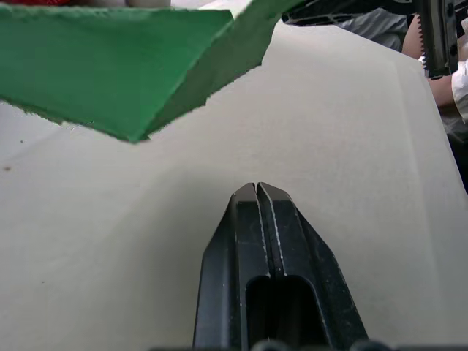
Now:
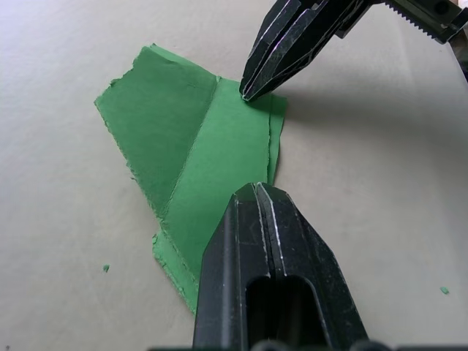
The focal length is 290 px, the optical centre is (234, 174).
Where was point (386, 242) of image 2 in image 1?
[401, 315]
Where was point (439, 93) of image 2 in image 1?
[442, 190]
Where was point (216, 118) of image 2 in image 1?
hidden
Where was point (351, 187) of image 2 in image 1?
[376, 270]
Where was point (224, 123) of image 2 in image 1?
hidden
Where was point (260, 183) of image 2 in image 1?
on the gripper
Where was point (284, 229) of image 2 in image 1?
on the gripper
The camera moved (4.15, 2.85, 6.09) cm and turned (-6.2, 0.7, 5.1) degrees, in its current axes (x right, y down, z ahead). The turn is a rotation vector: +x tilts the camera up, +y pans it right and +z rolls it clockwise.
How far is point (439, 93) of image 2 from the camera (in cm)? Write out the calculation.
Same point in image 1: (442, 190)
Lens distortion: small
With the camera's turn undone = (442, 190) rotated by (6.2, -0.7, -5.1) degrees = (437, 140)
Shift in y = 140 - 93 = 47 px
Pixels from centre = 140 - 174 = -34 px
Depth = (focal length * move down - pixels from centre * move ahead) / shift = (290 * 2.85 - (-34) * 6.09) / 47 = (826.5 - (-207.06)) / 47 = 1033.56 / 47 = 22.0 cm
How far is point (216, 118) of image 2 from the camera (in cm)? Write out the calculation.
Same point in image 1: hidden, so can't triangulate
Depth by eye ≈ 13.9 cm
